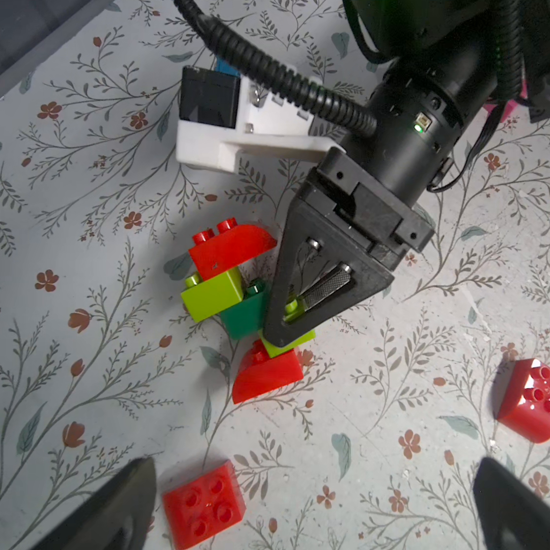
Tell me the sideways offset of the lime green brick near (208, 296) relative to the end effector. left by 5.9 cm
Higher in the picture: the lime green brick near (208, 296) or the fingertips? the lime green brick near (208, 296)
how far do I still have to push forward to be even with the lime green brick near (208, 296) 10.7 cm
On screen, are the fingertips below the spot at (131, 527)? no
